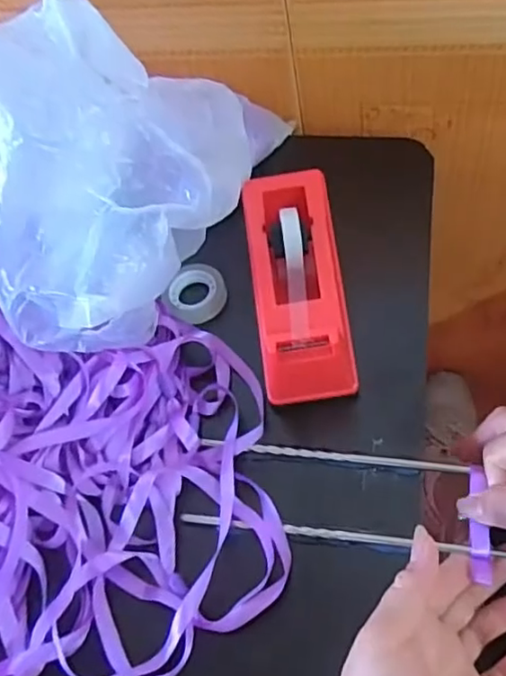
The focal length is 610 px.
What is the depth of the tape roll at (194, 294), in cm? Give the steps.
Edge pixels: (162, 295), (227, 295)
True span ~ 4.9 cm
Span in the image = 227 - 162 = 65 px
Distance = focal length * true span / span in the image = 610 * 4.9 / 65 = 46.0 cm
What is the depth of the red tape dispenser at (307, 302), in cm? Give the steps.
Edge pixels: (281, 174), (313, 400)
True span ~ 15.6 cm
Span in the image = sqrt((313 - 281)**2 + (400 - 174)**2) = 228 px
Distance = focal length * true span / span in the image = 610 * 15.6 / 228 = 41.7 cm
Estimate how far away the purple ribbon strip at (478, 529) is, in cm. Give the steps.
Edge pixels: (477, 466), (481, 584)
True span ~ 7.0 cm
Span in the image = sqrt((481 - 477)**2 + (584 - 466)**2) = 118 px
Distance = focal length * true span / span in the image = 610 * 7.0 / 118 = 36.2 cm
